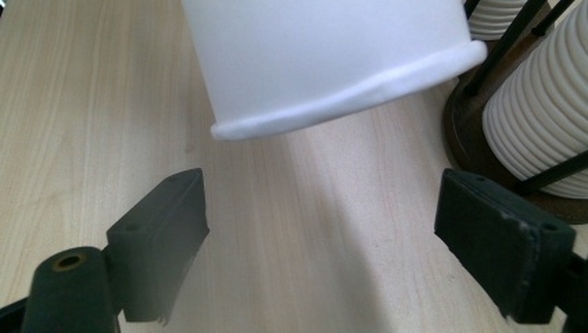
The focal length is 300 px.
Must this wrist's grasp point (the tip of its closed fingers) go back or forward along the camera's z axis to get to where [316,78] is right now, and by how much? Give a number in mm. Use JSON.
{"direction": "back", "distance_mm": 53}

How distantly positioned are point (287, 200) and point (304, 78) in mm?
116

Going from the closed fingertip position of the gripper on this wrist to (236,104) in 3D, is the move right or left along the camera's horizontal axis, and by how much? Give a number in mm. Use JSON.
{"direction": "left", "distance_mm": 22}

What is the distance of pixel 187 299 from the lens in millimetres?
150

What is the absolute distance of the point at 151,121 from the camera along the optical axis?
0.642ft

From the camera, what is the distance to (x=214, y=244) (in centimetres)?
16.1

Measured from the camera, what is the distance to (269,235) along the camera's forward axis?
16.2 centimetres

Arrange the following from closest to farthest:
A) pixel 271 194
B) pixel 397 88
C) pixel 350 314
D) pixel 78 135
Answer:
pixel 397 88
pixel 350 314
pixel 271 194
pixel 78 135

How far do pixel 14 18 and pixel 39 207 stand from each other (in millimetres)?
176

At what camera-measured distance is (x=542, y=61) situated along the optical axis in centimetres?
13.2

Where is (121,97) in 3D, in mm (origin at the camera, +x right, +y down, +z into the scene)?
(-118, -47, 205)

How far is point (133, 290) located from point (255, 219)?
105mm

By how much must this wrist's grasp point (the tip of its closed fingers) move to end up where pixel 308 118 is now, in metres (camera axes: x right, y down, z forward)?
(-0.006, -0.016, -0.050)

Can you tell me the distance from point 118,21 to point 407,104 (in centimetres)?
22.9

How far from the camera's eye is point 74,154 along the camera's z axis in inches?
7.34

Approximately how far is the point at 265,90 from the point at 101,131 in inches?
6.86

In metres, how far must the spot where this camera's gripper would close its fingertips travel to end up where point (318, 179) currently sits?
0.06

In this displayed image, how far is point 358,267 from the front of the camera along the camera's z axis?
0.506ft

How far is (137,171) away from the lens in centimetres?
18.0

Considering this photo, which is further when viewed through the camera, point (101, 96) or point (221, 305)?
point (101, 96)

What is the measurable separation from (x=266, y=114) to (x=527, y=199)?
157 mm

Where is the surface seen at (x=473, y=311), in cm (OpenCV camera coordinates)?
(8.7, 7.0, 14.4)

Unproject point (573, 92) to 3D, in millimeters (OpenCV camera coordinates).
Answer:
(110, -29, 118)

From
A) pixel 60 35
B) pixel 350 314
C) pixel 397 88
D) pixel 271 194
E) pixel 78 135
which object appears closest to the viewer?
pixel 397 88

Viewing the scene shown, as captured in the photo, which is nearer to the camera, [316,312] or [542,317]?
[542,317]

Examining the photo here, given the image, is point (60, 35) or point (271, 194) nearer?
point (271, 194)

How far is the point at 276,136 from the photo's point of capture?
7.40 inches
